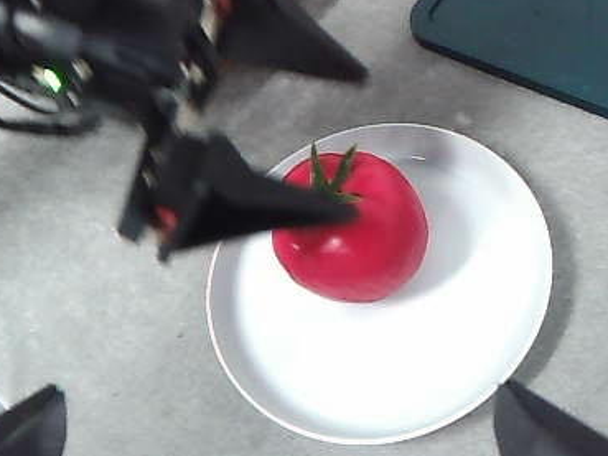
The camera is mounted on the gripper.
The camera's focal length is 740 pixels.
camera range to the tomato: 13.8 inches
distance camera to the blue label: not in view
